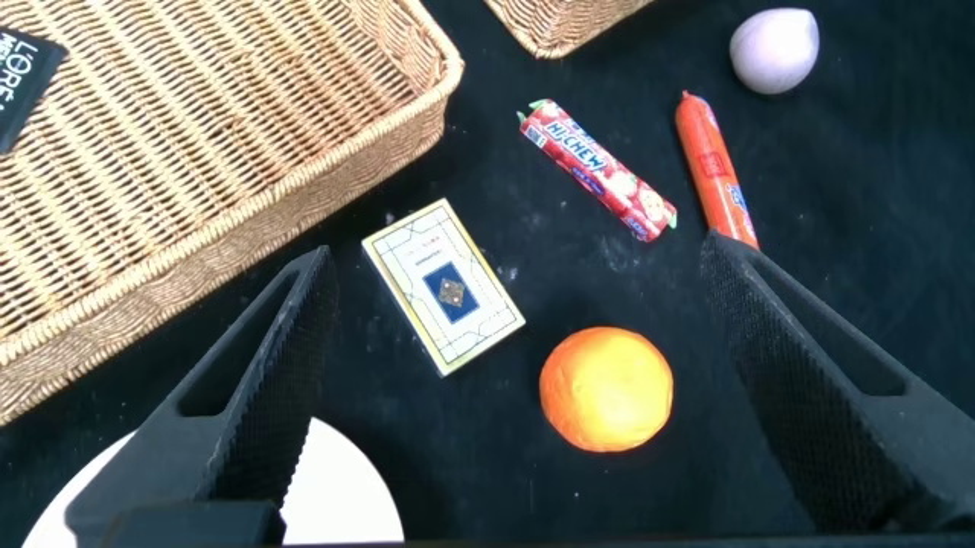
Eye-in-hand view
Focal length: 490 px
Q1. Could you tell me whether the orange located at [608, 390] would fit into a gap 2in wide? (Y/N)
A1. N

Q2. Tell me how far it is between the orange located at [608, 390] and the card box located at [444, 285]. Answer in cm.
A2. 11.2cm

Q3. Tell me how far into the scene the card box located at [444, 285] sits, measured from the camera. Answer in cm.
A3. 29.9cm

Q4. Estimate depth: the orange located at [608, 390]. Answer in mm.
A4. 250mm

